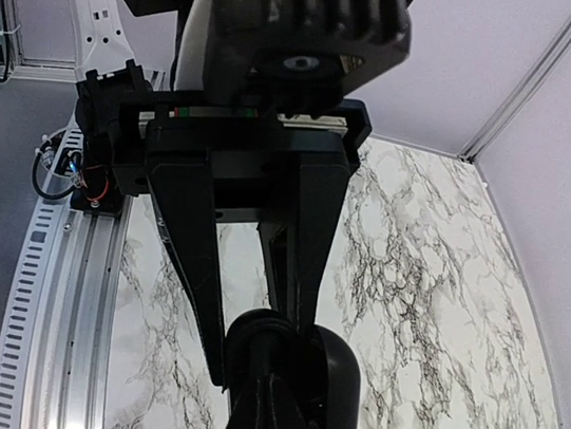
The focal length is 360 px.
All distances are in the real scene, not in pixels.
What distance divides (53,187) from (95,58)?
18.7 centimetres

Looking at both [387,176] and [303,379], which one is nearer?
[303,379]

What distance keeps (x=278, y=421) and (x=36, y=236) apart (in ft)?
1.372

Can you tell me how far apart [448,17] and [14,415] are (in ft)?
2.737

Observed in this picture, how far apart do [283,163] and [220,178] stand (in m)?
0.024

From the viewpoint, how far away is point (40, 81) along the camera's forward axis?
498 millimetres

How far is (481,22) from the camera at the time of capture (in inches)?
21.56

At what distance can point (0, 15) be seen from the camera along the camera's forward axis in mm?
410

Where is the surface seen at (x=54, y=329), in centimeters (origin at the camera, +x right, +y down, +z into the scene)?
(-24.3, 12.4, 31.9)

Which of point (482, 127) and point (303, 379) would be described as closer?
point (303, 379)

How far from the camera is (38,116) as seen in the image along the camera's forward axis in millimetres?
459

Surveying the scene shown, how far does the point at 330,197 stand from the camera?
125mm

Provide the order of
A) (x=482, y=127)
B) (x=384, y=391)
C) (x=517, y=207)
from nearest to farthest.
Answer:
(x=384, y=391) → (x=517, y=207) → (x=482, y=127)

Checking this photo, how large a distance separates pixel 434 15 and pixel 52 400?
771 millimetres

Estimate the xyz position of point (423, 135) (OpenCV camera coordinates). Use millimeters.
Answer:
(318, -177, 781)

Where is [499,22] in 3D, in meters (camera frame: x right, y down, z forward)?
(0.413, -0.358, 0.544)

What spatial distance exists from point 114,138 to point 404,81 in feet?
2.148

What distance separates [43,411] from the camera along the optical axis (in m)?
0.268

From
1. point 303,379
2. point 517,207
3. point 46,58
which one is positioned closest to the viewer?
point 303,379

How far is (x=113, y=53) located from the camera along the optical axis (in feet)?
1.097

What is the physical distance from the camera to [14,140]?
1.383ft

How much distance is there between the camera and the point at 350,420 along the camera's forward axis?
91mm

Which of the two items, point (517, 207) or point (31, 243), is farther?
point (517, 207)
